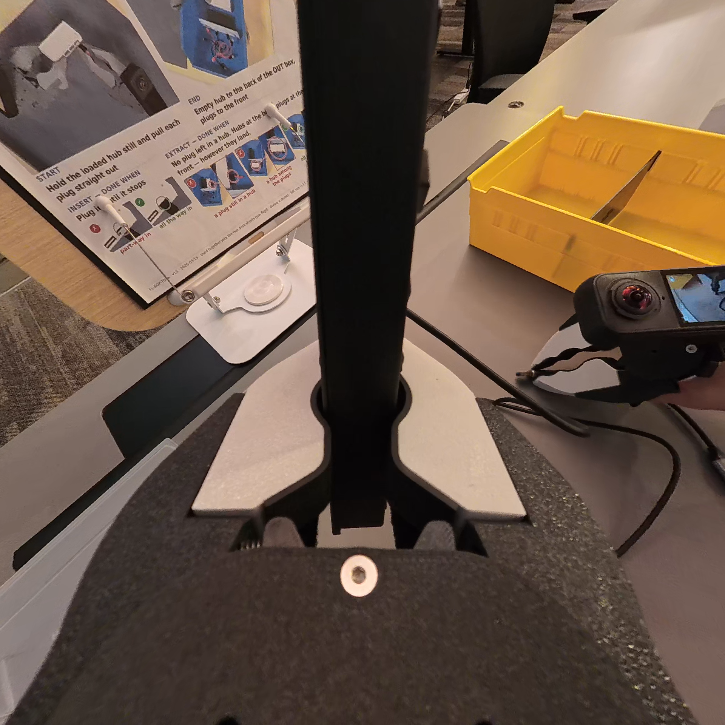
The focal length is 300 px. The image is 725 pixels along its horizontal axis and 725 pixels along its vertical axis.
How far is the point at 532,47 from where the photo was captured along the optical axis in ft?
3.636

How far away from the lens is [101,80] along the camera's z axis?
0.226 metres

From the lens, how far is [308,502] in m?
0.071

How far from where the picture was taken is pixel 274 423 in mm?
83

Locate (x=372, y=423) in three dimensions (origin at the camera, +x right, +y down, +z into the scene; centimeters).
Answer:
(0.3, 1.8, 8.8)

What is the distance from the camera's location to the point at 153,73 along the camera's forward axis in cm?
24.1

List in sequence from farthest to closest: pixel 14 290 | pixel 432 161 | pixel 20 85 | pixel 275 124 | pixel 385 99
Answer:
pixel 14 290 > pixel 432 161 > pixel 275 124 > pixel 20 85 > pixel 385 99

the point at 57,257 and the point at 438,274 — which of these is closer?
the point at 57,257

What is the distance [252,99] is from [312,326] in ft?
0.810

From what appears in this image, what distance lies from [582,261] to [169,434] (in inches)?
21.04

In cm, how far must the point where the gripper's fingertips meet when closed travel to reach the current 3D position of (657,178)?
52.1

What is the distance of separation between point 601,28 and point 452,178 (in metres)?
0.845

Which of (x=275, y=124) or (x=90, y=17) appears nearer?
(x=90, y=17)

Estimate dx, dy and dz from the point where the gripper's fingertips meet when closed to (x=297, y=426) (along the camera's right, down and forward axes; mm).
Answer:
(-17, 26, -62)

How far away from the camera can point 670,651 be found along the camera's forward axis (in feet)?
0.728

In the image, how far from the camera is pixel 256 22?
0.886ft

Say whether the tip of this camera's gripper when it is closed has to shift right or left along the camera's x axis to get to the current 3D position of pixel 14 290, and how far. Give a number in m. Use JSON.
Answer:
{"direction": "left", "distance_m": 2.184}

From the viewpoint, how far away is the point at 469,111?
68.2 cm

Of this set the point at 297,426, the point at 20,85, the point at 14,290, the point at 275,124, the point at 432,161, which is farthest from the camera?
the point at 14,290

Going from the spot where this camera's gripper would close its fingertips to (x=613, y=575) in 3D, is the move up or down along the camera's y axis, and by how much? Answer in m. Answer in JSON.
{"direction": "down", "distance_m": 0.046}

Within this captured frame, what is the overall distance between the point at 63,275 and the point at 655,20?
147.7cm

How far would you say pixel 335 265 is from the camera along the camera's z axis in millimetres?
62

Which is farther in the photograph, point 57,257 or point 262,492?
point 57,257

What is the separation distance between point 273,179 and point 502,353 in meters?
0.320

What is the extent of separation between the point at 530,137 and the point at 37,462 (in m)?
0.780

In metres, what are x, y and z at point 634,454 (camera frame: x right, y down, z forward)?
(0.259, 0.087, 0.290)

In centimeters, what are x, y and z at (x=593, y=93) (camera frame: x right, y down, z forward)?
(52.4, -60.9, 68.9)
